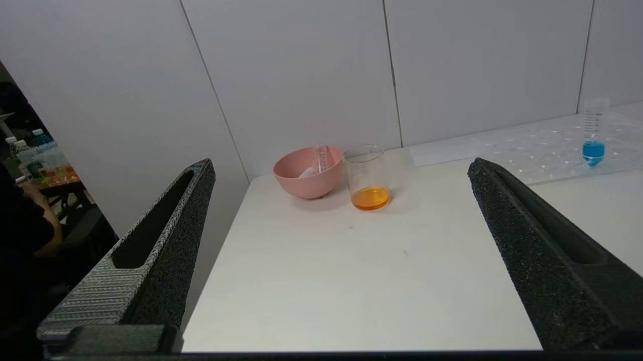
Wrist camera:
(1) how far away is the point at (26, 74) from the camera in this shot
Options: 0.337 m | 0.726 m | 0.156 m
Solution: 0.726 m
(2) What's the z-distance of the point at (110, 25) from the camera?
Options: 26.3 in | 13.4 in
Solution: 26.3 in
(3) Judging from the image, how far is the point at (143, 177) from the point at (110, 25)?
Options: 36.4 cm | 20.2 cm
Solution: 36.4 cm
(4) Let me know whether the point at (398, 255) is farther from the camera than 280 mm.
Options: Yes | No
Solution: Yes
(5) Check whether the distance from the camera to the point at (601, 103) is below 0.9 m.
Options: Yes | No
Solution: Yes
